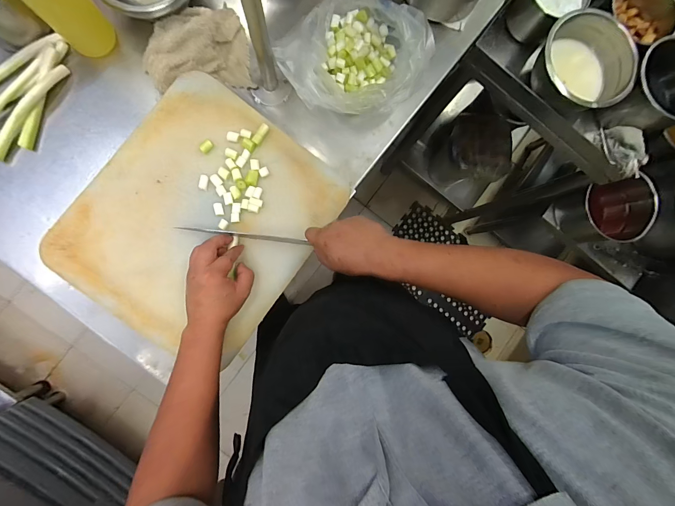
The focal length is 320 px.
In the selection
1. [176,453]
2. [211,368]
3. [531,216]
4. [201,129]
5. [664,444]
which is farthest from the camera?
[531,216]

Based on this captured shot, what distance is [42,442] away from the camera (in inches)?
37.69

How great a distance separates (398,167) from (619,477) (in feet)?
4.324

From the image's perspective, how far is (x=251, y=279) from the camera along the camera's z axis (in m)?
0.485

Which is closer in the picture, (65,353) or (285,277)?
(285,277)

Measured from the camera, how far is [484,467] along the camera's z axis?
7.53 inches

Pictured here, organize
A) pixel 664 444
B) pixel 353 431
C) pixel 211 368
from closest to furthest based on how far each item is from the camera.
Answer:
pixel 664 444
pixel 353 431
pixel 211 368

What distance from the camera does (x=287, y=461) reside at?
9.60 inches

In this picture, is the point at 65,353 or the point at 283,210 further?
the point at 65,353

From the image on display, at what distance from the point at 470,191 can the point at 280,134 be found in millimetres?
936

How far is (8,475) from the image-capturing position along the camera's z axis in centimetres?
82.0

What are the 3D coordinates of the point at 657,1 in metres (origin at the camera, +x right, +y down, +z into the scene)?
(0.605, -0.475, 0.602)

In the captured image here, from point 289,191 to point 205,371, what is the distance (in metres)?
0.296

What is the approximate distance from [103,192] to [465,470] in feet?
1.901

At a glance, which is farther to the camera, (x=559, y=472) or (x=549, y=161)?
(x=549, y=161)

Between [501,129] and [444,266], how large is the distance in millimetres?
866

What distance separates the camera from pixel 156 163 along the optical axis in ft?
1.661

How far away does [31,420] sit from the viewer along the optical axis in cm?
100.0

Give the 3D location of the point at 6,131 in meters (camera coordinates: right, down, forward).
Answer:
(-0.517, -0.189, 0.496)

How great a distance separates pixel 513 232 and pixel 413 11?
3.664 ft

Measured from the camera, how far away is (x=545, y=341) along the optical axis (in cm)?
30.8

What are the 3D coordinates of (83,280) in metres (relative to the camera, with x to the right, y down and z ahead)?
(-0.386, 0.041, 0.482)

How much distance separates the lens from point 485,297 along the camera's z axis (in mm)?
375
